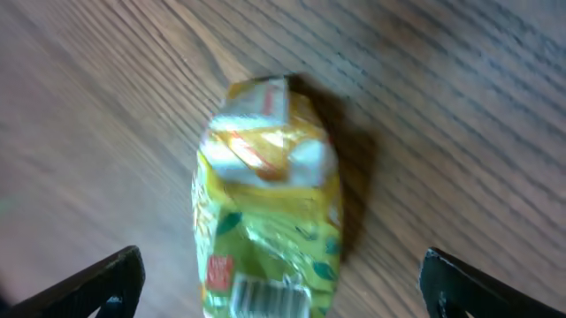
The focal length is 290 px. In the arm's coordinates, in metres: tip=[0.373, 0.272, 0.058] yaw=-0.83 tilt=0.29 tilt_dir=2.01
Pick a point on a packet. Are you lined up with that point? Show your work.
Packet: pixel (266, 203)
Spot straight below the gripper: (294, 227)
Gap right in the picture ≈ -0.012 m
Gap up in the picture ≈ 0.009 m
Picture right, in the arm's axes = (cos(yaw), sin(yaw)) = (cos(-0.83), sin(-0.83)) = (0.675, -0.738)
Picture up, in the arm's axes = (-sin(yaw), cos(yaw)) = (0.738, 0.675)
Move = gap right · picture right + gap up · picture up = -0.012 · (0.675, -0.738) + 0.009 · (0.738, 0.675) = (-0.001, 0.015) m
New position = tip + move = (0.373, 0.272) + (-0.001, 0.015) = (0.372, 0.287) m
Length of the move = √((-0.001)² + 0.015²) = 0.015 m
Lined up (within 0.02 m)? 0.015 < 0.02, so yes
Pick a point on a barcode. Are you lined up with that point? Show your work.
Barcode: pixel (266, 297)
Spot straight below the gripper: (294, 227)
Gap right in the picture ≈ -0.009 m
Gap up in the picture ≈ -0.029 m
Picture right, in the arm's axes = (cos(yaw), sin(yaw)) = (cos(-0.83), sin(-0.83)) = (0.675, -0.738)
Picture up, in the arm's axes = (-sin(yaw), cos(yaw)) = (0.738, 0.675)
Move = gap right · picture right + gap up · picture up = -0.009 · (0.675, -0.738) + (-0.029) · (0.738, 0.675) = (-0.027, -0.013) m
New position = tip + move = (0.373, 0.272) + (-0.027, -0.013) = (0.346, 0.259) m
Length of the move = √((-0.027)² + (-0.013)²) = 0.030 m
Lined up (within 0.02 m)? 0.030 ≥ 0.02, so no
